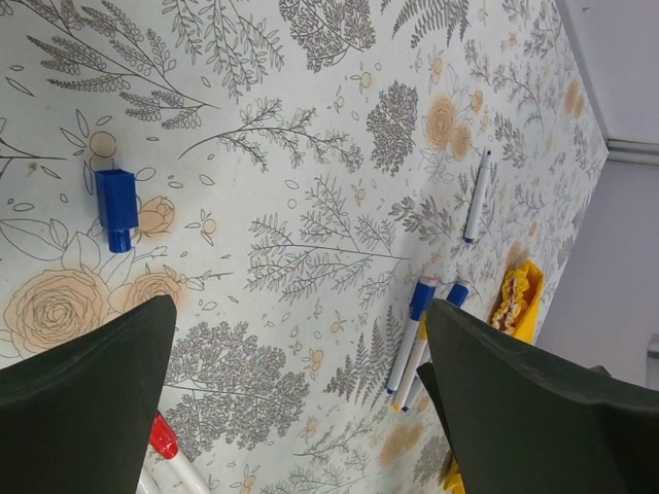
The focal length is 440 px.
How far ahead of the fingertips, along the approach axis, is the pen at (426,285)?
[a] 3.3 cm
[b] 5.4 cm
[c] 14.2 cm
[d] 8.8 cm
c
Tell me if the blue cap at (116,184) is further right than the fingers.
[a] No
[b] Yes
a
From the wrist camera view, is the pen at (426,285) on the gripper's left side?
[a] Yes
[b] No
b
How far forward along the approach axis does the blue cap at (116,184) sit relative to the gripper's fingertips?
[a] 19.2 cm
[b] 9.6 cm
[c] 4.9 cm
c
